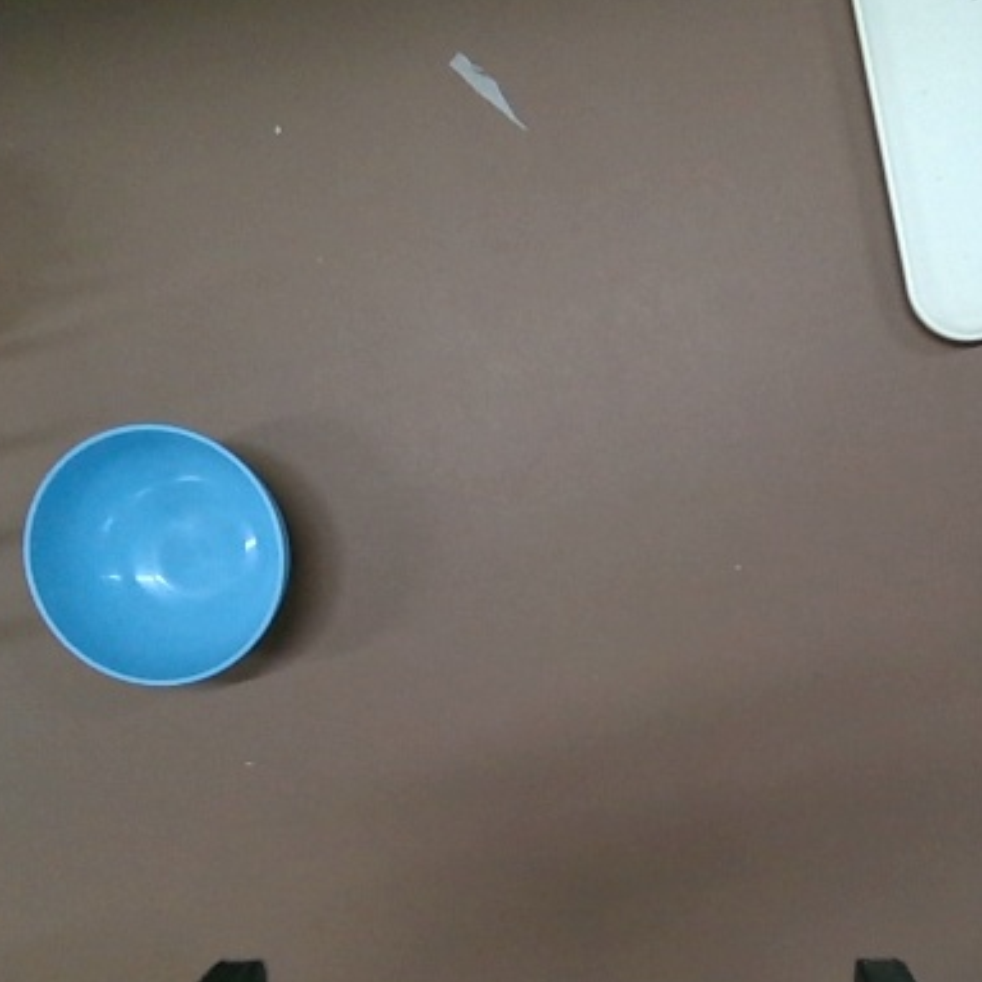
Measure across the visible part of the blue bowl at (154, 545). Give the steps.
True size ≈ 13.6 cm
Opposite edges: (155, 425), (155, 684)
Apparent size = 684 - 425 = 259 px
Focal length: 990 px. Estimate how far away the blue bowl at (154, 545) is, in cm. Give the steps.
Distance = focal length * true size / apparent size = 990 * 13.6 / 259 = 52.0 cm
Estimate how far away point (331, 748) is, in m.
0.568
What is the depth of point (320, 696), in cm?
56.6
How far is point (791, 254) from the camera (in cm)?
54.1
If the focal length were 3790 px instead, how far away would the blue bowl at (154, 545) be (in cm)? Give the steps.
Distance = focal length * true size / apparent size = 3790 * 13.6 / 259 = 199.0 cm
